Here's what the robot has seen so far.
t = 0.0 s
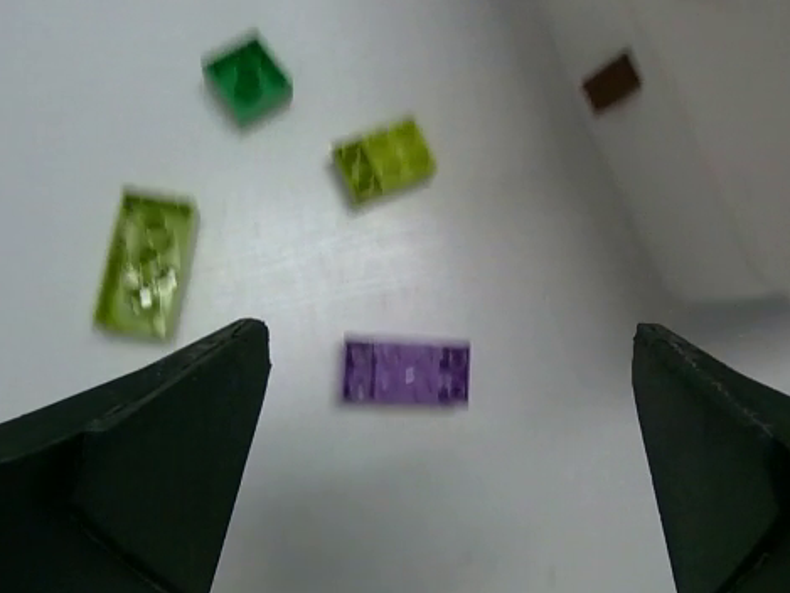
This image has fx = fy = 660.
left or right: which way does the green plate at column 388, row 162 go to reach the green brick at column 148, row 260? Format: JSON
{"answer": "left"}
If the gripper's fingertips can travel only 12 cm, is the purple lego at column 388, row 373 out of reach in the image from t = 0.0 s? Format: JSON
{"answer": true}
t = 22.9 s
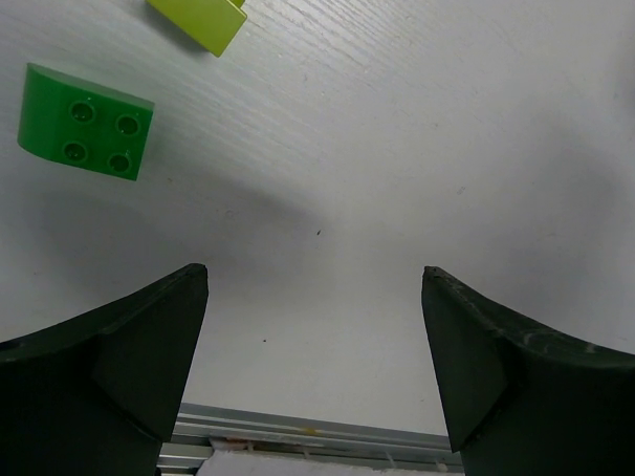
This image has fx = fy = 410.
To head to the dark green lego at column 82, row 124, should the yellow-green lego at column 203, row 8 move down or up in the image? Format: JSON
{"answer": "down"}
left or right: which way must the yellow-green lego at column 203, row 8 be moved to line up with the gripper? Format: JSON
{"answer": "right"}
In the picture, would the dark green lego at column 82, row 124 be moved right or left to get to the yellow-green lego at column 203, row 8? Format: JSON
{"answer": "right"}
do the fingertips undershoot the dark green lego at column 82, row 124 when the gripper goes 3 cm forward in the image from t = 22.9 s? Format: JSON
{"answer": true}
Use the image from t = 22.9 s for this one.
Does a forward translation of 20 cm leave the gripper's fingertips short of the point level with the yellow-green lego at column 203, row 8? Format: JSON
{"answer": false}
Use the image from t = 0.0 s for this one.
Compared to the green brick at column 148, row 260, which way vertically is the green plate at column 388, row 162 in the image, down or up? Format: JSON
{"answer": "up"}
